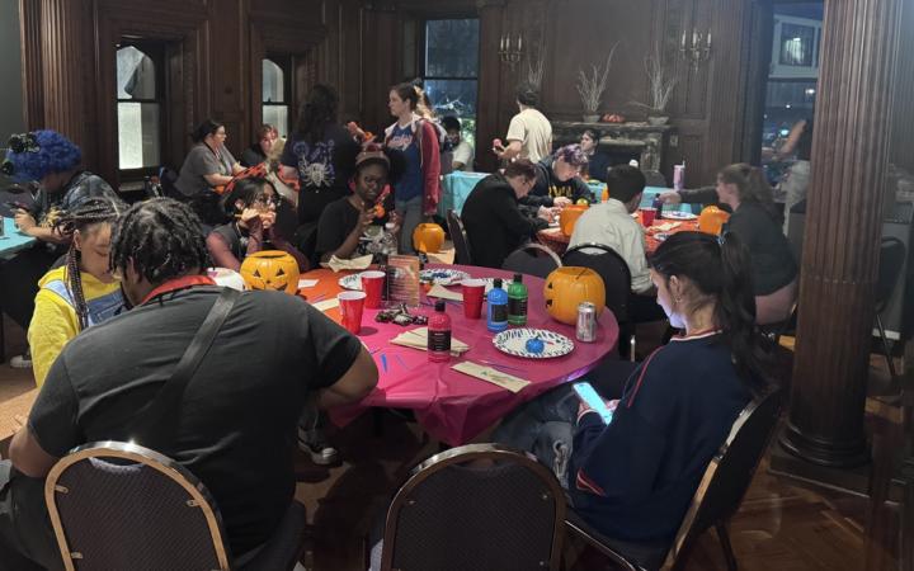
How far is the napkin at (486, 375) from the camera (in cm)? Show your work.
Opposite edges: (456, 362), (524, 388)
Real size ≈ 20.7 cm
Apparent size = √((524 - 456)² + (388 - 362)²) = 73 px
Focal length ≈ 810 px
Distance from the camera = focal length × real size / apparent size = 810 × 20.7 / 73 = 229.7 cm
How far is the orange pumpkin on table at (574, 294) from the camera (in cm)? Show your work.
Opposite edges: (543, 295), (605, 295)
Real size ≈ 22.1 cm
Apparent size = 605 - 543 = 62 px
Distance from the camera = focal length × real size / apparent size = 810 × 22.1 / 62 = 288.7 cm
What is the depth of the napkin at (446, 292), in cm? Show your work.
Opposite edges: (427, 292), (463, 299)
Real size ≈ 14.5 cm
Apparent size = √((463 - 427)² + (299 - 292)²) = 37 px
Distance from the camera = focal length × real size / apparent size = 810 × 14.5 / 37 = 317.4 cm
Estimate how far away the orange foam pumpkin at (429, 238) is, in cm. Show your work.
Opposite edges: (412, 238), (445, 238)
Real size ≈ 17.5 cm
Apparent size = 445 - 412 = 33 px
Distance from the camera = focal length × real size / apparent size = 810 × 17.5 / 33 = 429.5 cm
